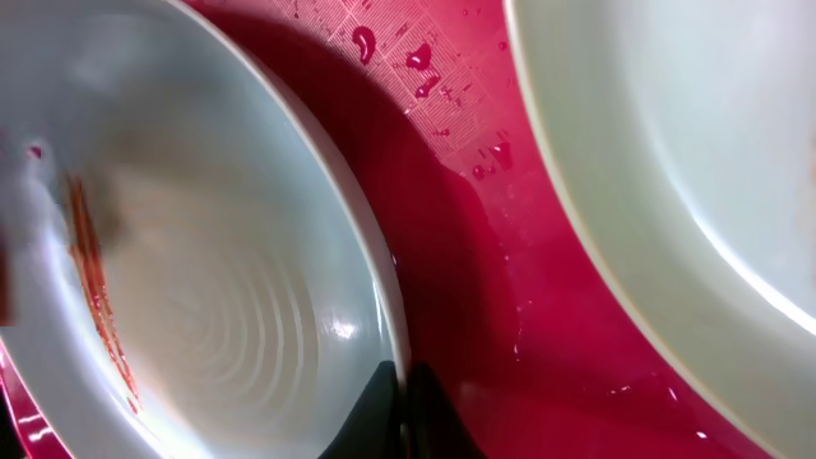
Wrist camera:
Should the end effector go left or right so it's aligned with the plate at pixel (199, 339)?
Left.
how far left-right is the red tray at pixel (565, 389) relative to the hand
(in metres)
Right: 0.04m.
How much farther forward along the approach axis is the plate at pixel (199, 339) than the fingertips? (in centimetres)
3cm.
